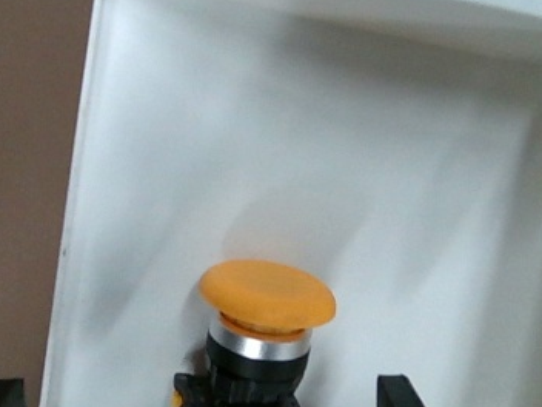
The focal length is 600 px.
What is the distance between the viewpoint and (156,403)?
198 mm

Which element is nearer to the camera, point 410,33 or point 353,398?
point 410,33

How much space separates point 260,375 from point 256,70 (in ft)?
0.290

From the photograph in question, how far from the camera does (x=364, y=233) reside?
0.201m

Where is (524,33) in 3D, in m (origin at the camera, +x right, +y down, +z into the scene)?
(0.062, -0.042, 0.148)

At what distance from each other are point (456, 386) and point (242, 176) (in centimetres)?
11.1

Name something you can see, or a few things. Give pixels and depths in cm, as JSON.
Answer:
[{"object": "button", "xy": [265, 339], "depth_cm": 17.4}]

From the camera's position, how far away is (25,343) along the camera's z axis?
396 millimetres

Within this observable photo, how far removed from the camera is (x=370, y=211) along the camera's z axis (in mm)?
200

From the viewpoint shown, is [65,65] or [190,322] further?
[65,65]

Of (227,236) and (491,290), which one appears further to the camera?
(491,290)

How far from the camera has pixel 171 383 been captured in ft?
0.643

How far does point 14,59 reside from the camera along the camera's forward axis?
1.168 feet

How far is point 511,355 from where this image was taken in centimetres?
20.8

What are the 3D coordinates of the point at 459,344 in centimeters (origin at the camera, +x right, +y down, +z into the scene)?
(6.7, 5.0, 21.7)

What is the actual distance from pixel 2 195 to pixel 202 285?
0.794ft

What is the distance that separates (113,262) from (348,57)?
0.093 m

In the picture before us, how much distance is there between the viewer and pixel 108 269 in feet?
0.586
